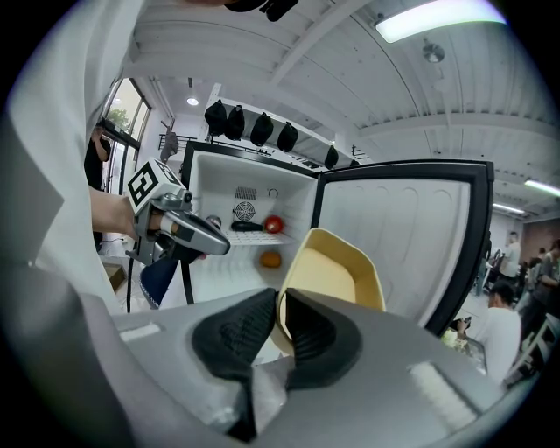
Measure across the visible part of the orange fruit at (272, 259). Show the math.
Actual span ≈ 10.3 cm
Opposite edges: (259, 259), (281, 259)
Span in the image = 281 - 259 = 22 px
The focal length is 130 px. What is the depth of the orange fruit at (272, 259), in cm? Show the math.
Distance = focal length · actual span / span in the image = 130 · 10.3 / 22 = 60.9 cm
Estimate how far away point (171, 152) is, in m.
0.800
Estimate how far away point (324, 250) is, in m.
0.180
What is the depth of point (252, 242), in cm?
41.9
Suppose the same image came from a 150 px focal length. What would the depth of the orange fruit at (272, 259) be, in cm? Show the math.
Distance = focal length · actual span / span in the image = 150 · 10.3 / 22 = 70.2 cm
